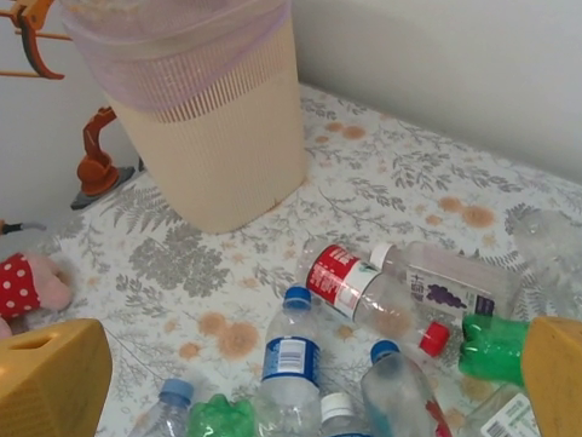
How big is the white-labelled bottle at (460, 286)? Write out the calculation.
True span ≈ 15.3 cm
Edges: (372, 255), (513, 305)
Apparent span = sqrt((513 - 372)^2 + (305 - 255)^2) = 150 px
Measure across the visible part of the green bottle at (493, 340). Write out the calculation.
True span ≈ 5.5 cm
Edges: (490, 378), (496, 317)
Apparent span = sqrt((496 - 490)^2 + (378 - 317)^2) = 61 px
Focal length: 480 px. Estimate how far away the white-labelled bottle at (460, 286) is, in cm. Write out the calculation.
Distance = focal length * true span / apparent span = 480 * 15.3 / 150 = 49.0 cm
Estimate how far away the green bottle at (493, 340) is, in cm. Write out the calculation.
Distance = focal length * true span / apparent span = 480 * 5.5 / 61 = 43.3 cm
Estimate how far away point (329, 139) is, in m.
0.803
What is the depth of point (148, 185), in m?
0.773
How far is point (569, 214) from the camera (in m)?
0.608
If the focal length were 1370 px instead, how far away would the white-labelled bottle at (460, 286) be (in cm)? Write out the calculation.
Distance = focal length * true span / apparent span = 1370 * 15.3 / 150 = 139.7 cm
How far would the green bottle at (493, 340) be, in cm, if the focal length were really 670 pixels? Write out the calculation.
Distance = focal length * true span / apparent span = 670 * 5.5 / 61 = 60.4 cm
